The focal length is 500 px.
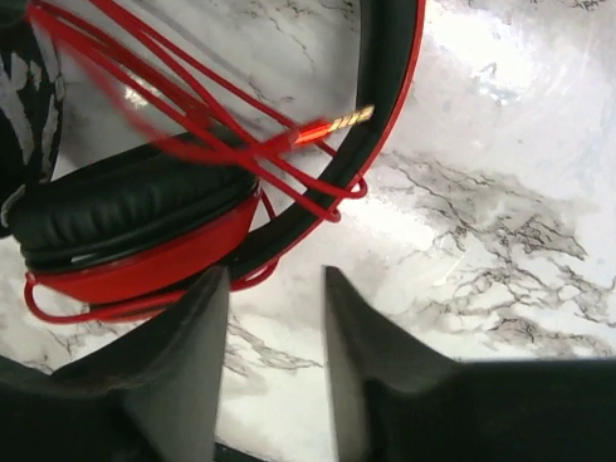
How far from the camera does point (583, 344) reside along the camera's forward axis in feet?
0.906

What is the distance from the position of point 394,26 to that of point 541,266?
0.153 metres

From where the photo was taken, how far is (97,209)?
14.6 centimetres

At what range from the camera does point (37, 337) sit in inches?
10.23

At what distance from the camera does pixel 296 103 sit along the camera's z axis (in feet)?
0.689

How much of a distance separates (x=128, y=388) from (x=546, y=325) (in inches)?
10.20

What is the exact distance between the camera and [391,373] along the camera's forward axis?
0.072 m

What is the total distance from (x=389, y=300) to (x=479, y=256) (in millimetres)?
50

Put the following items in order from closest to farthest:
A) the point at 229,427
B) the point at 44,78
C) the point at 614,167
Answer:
the point at 44,78 → the point at 614,167 → the point at 229,427

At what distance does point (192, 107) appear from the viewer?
198 millimetres

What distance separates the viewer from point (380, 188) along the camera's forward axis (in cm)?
23.0

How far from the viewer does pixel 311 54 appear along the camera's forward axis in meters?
0.201

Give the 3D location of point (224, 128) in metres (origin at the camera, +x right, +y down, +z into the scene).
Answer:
(-0.031, -0.038, 0.181)

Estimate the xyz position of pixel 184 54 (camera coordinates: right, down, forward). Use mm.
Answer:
(-51, -73, 198)

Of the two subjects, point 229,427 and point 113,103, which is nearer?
point 113,103

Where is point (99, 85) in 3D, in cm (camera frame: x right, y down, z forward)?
(-8.8, -6.1, 20.4)

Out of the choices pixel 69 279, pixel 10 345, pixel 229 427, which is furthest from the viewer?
pixel 229 427

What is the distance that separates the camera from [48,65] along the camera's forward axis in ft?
0.610

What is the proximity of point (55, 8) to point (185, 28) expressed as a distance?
5.1 cm

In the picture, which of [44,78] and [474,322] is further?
[474,322]

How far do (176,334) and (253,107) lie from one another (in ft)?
0.456

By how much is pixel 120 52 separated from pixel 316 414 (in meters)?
0.220

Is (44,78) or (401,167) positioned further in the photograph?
(401,167)
